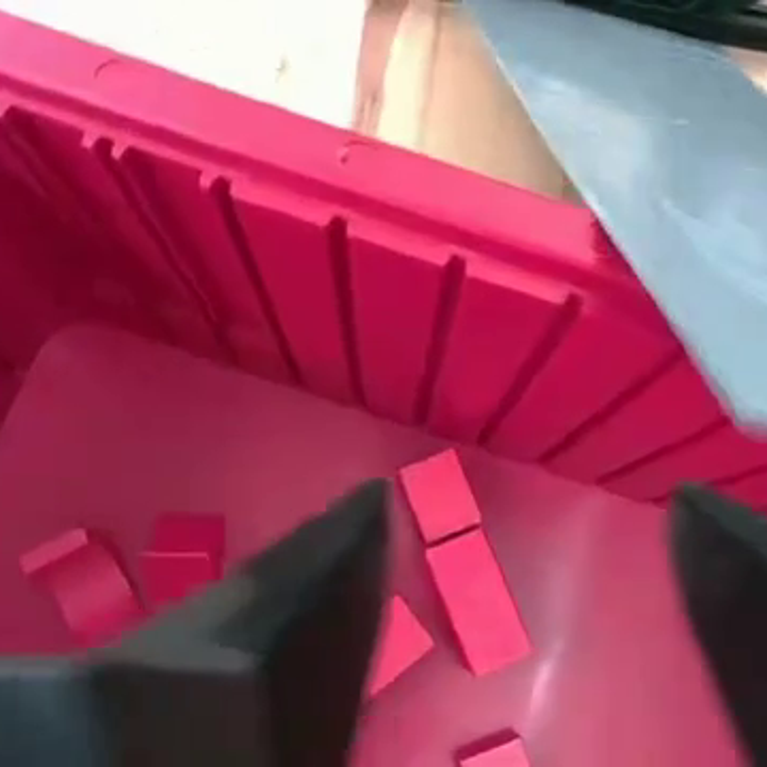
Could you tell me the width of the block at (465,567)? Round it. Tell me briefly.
Around 3 centimeters across.

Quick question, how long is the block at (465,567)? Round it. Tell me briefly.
Around 6 centimeters long.

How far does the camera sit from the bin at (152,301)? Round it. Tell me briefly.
Somewhere near 29 centimeters.

